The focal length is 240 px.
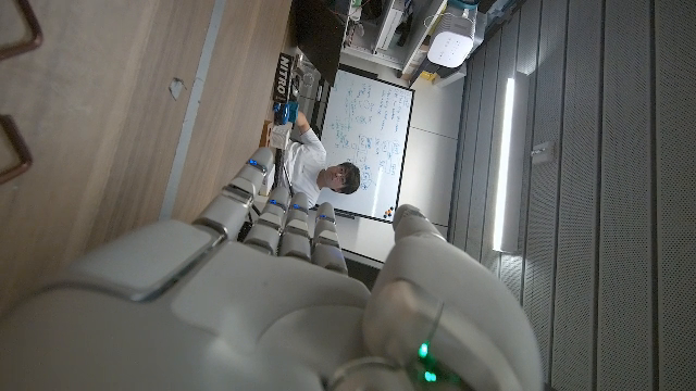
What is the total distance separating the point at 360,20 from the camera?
7.401 feet

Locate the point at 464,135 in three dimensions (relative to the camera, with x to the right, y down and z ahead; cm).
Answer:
(121.5, -61.2, 240.8)

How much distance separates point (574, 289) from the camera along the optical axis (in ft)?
4.086

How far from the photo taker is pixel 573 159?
136.7 centimetres

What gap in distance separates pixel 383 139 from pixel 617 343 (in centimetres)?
173.8

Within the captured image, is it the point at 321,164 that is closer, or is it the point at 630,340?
the point at 630,340

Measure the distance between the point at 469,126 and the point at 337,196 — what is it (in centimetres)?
147.9

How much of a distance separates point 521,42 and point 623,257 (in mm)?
1629

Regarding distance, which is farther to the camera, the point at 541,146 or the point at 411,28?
the point at 411,28

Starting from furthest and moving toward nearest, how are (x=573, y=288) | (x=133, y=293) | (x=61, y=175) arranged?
1. (x=573, y=288)
2. (x=61, y=175)
3. (x=133, y=293)

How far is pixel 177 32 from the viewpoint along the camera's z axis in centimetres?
19.5

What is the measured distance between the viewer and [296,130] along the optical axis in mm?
1655

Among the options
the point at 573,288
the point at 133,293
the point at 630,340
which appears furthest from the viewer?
the point at 573,288

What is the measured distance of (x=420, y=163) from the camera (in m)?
2.402

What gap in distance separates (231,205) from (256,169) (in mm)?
37

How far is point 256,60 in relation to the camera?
386 millimetres

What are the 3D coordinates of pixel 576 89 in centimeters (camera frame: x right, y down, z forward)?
(137.5, -60.9, 141.8)

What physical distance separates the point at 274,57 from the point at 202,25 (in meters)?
0.288

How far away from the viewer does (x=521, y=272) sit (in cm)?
155.8

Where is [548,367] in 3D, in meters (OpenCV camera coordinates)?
(1.106, 0.829, 1.298)

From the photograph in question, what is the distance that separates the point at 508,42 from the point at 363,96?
4.225 ft

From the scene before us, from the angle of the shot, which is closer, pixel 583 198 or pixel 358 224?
pixel 583 198

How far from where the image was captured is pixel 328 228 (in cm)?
15.4
